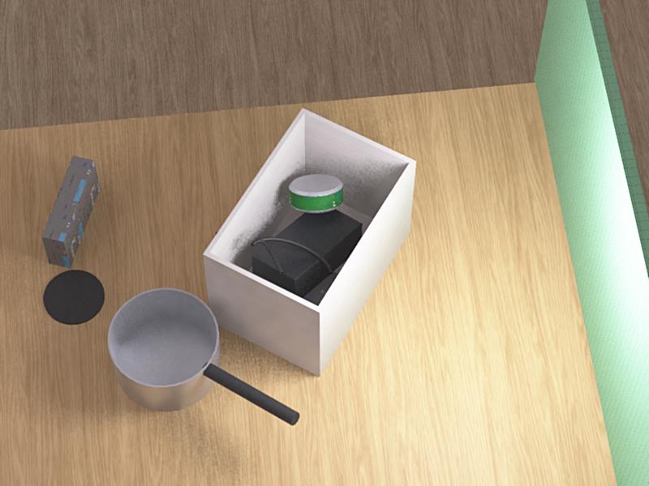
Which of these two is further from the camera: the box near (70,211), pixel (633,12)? pixel (633,12)
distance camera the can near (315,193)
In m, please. 2.80
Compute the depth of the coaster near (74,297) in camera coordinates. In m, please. 2.89
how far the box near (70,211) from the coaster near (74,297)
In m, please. 0.14
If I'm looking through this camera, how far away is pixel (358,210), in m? 2.96
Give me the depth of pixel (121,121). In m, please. 3.06
